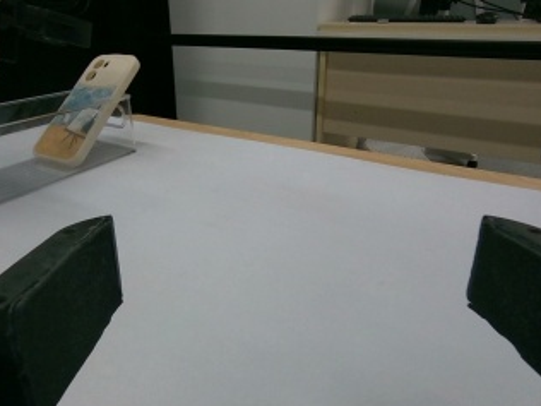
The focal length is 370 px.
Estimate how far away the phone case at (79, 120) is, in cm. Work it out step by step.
Physical span ≈ 16.6 cm
Edges: (53, 162), (122, 55)
Span in pixels = √((122 - 53)² + (162 - 55)²) = 127 px
Distance = focal length · physical span / span in pixels = 370 · 16.6 / 127 = 48.4 cm
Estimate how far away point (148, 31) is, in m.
1.50
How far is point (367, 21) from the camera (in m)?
1.48
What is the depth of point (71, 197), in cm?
37.5
